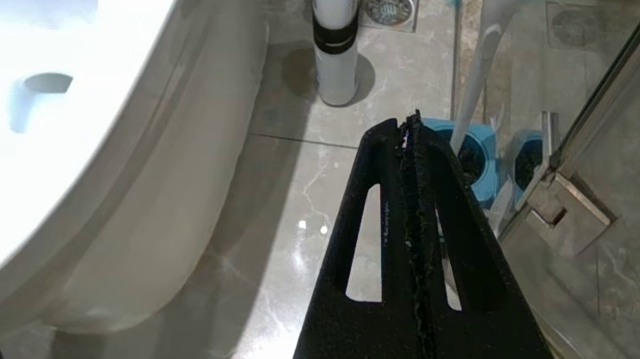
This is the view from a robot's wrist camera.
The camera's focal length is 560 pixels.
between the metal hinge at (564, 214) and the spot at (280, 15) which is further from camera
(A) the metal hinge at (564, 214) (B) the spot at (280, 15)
B
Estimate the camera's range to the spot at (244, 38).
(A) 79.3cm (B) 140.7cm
A
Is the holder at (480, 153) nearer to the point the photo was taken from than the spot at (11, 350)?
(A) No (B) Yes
B
